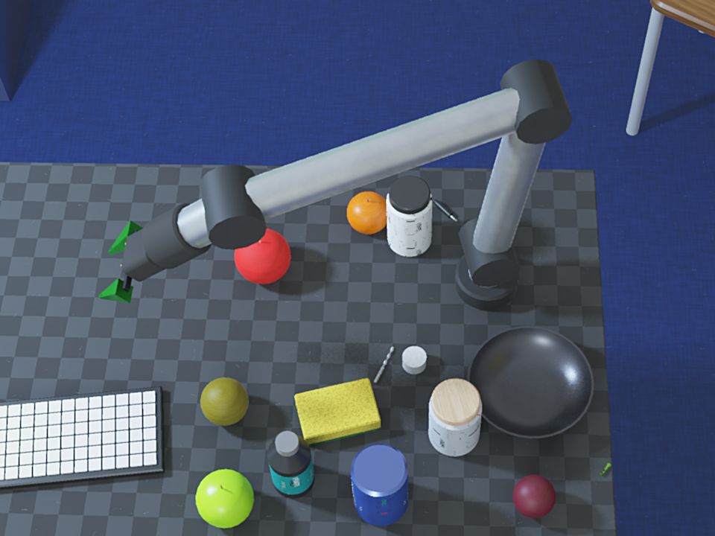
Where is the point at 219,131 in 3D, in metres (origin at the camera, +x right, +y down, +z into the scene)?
(-0.335, -0.332, 3.323)

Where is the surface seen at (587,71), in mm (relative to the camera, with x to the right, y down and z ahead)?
(568, -487, 3382)

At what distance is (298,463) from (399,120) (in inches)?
65.56

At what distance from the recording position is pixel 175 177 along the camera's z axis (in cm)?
215.0

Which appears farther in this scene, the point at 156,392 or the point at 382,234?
the point at 382,234

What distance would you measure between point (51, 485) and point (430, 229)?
0.65 metres

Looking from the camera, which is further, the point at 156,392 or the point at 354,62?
the point at 354,62

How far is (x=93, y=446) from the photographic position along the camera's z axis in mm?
1896

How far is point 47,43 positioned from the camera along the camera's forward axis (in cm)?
349.2

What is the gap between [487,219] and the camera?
1855mm

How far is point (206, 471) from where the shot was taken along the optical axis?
1885mm

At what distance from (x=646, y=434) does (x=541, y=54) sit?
41.32 inches

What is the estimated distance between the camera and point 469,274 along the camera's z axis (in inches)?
78.36

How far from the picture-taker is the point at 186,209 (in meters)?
1.68

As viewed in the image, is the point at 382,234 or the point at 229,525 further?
the point at 382,234

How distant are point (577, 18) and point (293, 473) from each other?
79.44 inches

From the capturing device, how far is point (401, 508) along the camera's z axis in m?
1.81
